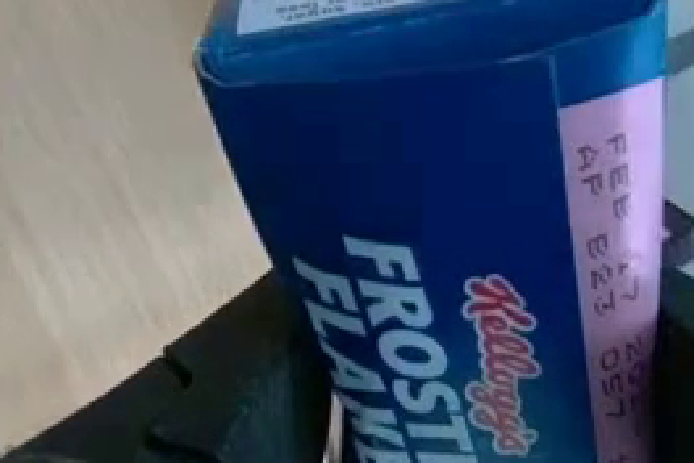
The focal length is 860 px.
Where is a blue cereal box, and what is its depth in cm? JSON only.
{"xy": [429, 51], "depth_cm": 6.6}
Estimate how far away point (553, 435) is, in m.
0.081
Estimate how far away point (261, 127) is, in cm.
7.0
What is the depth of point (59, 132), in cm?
19.5
